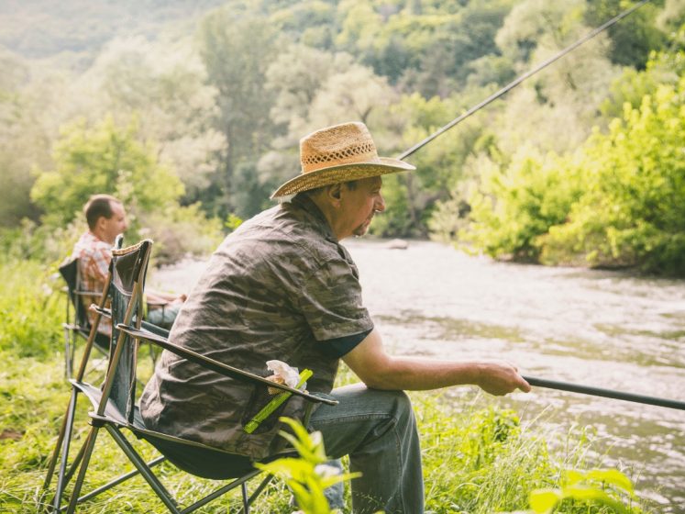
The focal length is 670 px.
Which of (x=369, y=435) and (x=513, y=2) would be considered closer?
(x=369, y=435)

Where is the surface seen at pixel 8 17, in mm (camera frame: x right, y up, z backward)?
(-36420, 26064, -72900)

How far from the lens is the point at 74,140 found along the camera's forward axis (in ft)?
62.3

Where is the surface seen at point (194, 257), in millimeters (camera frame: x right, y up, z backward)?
(-4165, -13, -18847)

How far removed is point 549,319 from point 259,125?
33.8m

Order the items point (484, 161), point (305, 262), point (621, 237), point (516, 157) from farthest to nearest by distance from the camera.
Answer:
point (484, 161) > point (516, 157) > point (621, 237) > point (305, 262)

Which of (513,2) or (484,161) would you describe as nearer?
(484,161)

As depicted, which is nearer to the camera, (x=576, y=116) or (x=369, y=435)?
(x=369, y=435)

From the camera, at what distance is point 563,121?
27.1m

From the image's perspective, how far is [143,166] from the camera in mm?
19988

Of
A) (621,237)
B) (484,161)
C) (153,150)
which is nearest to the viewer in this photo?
(621,237)

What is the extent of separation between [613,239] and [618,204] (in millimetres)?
982

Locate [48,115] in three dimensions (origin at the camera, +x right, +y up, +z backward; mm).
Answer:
(-10770, 5184, -24445)

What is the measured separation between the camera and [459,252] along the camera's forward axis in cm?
2000

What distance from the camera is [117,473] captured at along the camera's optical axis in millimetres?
2700

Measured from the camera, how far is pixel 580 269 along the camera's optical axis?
1504 centimetres

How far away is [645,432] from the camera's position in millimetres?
4850

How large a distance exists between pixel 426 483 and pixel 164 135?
2835 cm

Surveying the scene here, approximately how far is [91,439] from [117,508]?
847mm

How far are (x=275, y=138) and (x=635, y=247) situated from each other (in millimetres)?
28259

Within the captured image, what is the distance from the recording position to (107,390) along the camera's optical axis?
1.64 m

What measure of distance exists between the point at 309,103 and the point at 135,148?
18.8 metres

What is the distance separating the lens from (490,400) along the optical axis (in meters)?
4.89
